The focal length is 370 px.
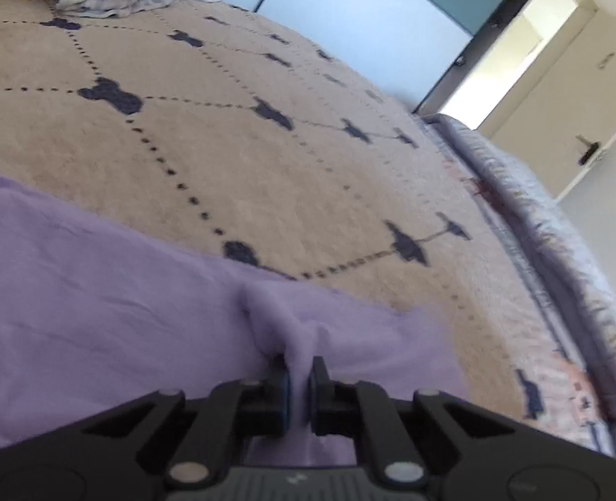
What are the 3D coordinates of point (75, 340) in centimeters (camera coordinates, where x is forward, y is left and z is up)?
(11.9, 9.0, -3.3)

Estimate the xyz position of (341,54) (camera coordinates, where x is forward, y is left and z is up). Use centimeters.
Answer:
(143.4, -14.8, 85.1)

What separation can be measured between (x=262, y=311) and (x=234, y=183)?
12.8 cm

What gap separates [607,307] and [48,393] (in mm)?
762

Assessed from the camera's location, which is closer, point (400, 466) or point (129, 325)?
point (400, 466)

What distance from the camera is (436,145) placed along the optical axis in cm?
92.0

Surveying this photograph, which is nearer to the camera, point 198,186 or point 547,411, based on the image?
point 198,186

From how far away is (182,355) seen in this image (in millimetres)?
142

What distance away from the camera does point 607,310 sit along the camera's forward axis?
499 mm

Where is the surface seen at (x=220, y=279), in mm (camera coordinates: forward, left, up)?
(181, 44, -14)

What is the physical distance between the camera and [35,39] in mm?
267

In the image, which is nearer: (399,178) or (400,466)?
(400,466)

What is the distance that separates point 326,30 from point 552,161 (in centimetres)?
148.3

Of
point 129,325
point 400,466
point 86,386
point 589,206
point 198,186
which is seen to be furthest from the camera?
point 589,206

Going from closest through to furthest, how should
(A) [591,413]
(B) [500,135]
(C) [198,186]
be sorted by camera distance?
(C) [198,186], (A) [591,413], (B) [500,135]

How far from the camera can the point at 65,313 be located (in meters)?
0.123

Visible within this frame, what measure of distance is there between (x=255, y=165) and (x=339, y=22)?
54.23 inches

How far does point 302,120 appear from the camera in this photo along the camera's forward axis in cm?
47.0

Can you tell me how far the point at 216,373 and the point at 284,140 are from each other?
0.288 meters

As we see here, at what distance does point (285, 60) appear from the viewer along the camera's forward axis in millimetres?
682

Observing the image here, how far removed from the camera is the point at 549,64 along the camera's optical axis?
1.914 metres

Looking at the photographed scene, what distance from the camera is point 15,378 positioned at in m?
0.093

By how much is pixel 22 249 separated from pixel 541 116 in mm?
2588
